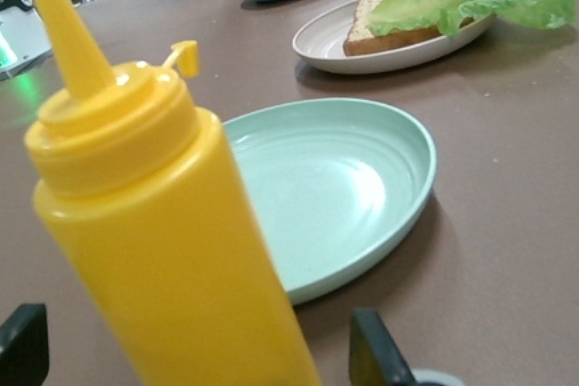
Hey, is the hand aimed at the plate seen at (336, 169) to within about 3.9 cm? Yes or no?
no

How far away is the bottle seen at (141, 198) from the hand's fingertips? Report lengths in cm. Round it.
8 cm.

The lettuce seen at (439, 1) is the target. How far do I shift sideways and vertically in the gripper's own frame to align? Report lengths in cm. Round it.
You'd move 19 cm right and 14 cm up.

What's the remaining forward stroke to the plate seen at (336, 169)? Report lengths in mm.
Close to 170 mm.

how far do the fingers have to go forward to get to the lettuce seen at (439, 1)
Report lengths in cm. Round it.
I'd say 31 cm.

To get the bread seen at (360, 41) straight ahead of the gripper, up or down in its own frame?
Move the gripper up.

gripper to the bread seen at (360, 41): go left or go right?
Looks like right.

